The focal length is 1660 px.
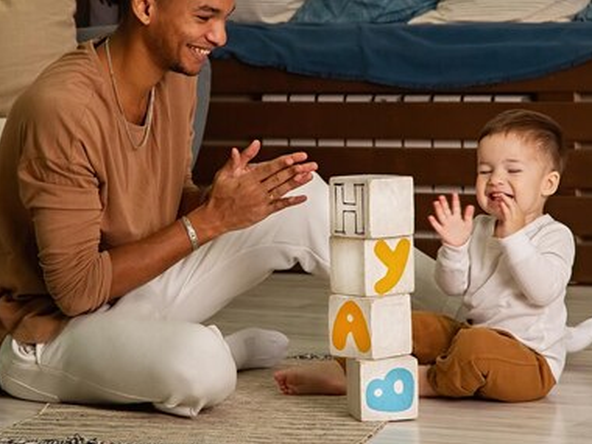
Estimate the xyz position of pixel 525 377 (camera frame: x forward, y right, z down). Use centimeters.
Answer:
(265, 37, 25)

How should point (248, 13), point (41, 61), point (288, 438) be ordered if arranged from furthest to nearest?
point (248, 13) > point (41, 61) > point (288, 438)

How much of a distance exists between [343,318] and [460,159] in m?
1.55

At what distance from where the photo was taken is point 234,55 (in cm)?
422

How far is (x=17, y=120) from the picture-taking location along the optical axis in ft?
8.54

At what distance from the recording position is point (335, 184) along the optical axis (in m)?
2.49

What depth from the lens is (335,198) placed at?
98.7 inches

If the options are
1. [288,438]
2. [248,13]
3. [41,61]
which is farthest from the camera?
[248,13]

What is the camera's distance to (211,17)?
261 cm

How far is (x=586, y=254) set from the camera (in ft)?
12.9

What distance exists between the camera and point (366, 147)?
4125 mm

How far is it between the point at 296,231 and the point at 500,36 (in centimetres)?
138

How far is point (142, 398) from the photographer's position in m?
2.59

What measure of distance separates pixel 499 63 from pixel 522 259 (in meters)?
1.39

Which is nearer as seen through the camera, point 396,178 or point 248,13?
point 396,178

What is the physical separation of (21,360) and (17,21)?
121 centimetres

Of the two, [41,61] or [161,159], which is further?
[41,61]

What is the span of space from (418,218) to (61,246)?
67.7 inches

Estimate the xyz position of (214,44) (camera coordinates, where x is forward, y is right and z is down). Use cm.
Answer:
(263, -13, -28)

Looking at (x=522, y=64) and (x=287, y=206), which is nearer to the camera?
(x=287, y=206)

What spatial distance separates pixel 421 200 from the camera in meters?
4.07

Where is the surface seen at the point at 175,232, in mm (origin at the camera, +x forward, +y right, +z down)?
(2627, -191, 17)

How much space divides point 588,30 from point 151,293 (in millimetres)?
1556
